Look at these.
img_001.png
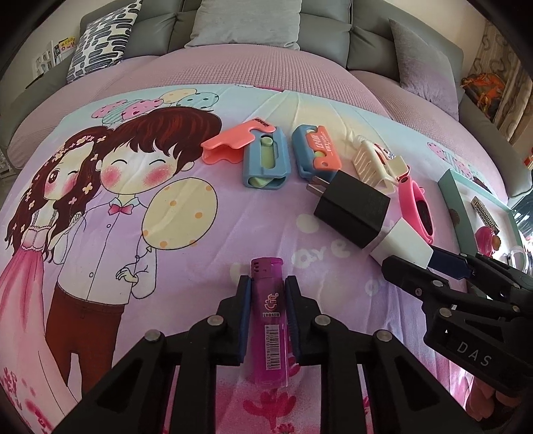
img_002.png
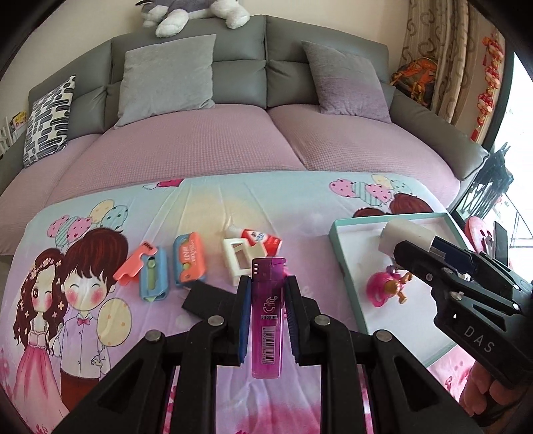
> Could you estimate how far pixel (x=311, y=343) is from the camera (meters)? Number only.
0.069
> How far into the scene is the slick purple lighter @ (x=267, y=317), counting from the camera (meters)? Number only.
0.111
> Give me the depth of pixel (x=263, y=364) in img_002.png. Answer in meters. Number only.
0.104
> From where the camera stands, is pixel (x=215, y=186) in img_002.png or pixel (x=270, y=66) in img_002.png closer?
pixel (x=215, y=186) in img_002.png
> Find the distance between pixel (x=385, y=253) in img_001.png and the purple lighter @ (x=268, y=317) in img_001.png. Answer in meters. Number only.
0.096
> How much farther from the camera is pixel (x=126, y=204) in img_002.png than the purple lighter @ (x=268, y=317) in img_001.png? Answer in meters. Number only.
0.196
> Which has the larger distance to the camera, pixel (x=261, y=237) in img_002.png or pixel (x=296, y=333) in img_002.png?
pixel (x=261, y=237) in img_002.png
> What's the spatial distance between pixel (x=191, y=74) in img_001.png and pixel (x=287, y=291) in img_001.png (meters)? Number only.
0.442
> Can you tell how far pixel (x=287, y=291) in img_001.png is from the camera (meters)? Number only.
0.107
